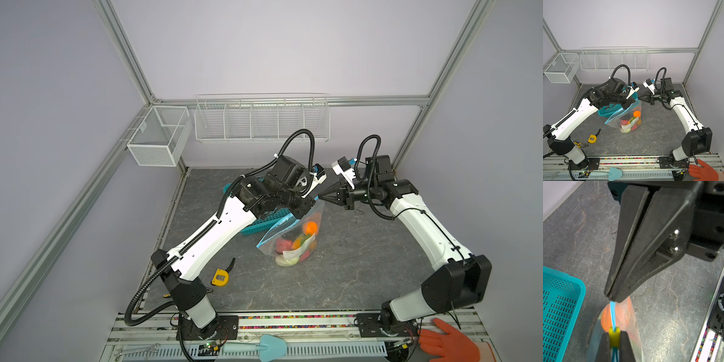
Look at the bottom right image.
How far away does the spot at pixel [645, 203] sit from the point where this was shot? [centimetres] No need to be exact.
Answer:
9
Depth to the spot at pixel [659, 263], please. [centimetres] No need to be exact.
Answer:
11
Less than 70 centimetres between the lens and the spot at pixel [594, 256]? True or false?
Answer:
True.
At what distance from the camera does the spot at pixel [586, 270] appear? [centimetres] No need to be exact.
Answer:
43
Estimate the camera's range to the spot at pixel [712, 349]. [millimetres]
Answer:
424
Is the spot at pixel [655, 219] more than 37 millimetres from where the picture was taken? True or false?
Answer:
True.
